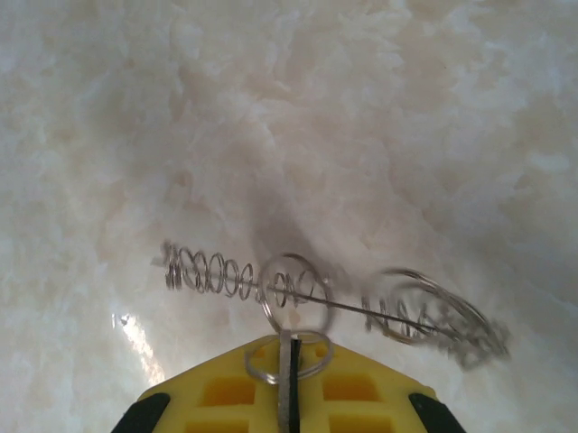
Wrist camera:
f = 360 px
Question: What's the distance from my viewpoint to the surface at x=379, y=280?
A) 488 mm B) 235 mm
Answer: B) 235 mm

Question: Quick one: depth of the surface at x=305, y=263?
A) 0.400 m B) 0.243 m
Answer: B) 0.243 m

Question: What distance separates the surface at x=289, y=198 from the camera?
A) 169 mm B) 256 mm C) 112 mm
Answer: B) 256 mm

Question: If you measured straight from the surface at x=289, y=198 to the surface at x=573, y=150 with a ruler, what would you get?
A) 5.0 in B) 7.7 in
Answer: B) 7.7 in

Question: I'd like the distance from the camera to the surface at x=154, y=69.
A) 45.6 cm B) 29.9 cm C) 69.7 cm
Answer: B) 29.9 cm

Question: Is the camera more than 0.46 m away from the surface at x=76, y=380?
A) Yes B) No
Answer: B) No

